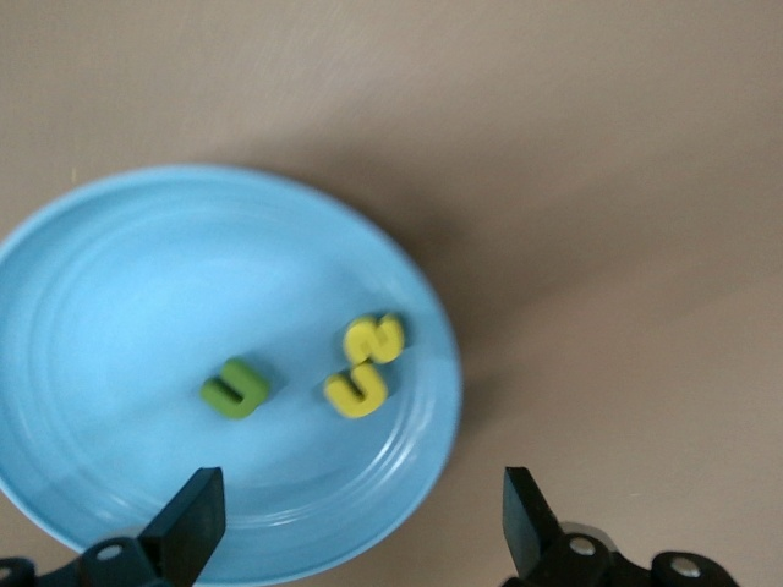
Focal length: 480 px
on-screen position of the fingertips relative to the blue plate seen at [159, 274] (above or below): below
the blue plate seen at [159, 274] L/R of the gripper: left
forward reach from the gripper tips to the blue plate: 4 cm
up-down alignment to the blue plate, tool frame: 7 cm up
